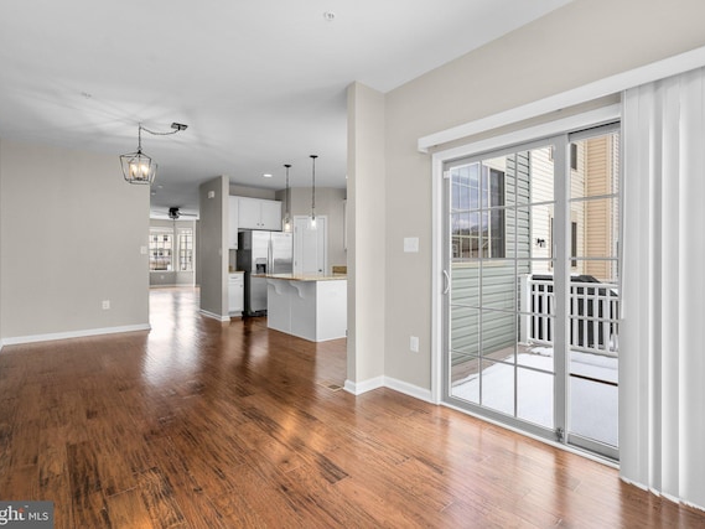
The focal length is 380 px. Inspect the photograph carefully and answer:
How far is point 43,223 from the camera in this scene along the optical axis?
17.8ft

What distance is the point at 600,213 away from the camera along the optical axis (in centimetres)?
228

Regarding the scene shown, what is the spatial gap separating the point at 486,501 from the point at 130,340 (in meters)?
5.28

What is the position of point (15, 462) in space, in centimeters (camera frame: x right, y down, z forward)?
(-192, 113, 224)

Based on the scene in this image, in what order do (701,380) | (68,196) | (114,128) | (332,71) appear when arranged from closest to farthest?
(701,380) → (332,71) → (114,128) → (68,196)

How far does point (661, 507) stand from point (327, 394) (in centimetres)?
228

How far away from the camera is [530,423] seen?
2500 mm

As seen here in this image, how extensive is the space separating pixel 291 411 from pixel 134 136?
4048mm

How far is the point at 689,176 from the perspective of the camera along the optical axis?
1768 millimetres

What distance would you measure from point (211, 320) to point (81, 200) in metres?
2.88

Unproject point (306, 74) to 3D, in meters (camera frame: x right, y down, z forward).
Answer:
(-0.38, -1.59, 3.21)

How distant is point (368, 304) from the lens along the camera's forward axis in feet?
11.1

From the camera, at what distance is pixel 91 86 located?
3447 mm

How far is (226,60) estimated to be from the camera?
9.83 ft

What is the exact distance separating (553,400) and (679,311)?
3.11 ft

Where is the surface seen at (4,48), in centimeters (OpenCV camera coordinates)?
(-252, -156, 285)

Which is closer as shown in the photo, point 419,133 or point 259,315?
point 419,133

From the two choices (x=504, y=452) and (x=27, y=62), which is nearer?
(x=504, y=452)

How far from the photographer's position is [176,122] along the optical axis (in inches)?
171

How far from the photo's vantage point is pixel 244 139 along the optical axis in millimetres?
4997

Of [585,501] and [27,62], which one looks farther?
[27,62]

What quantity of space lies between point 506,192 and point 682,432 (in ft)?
5.49

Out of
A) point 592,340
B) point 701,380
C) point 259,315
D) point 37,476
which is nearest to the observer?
point 701,380
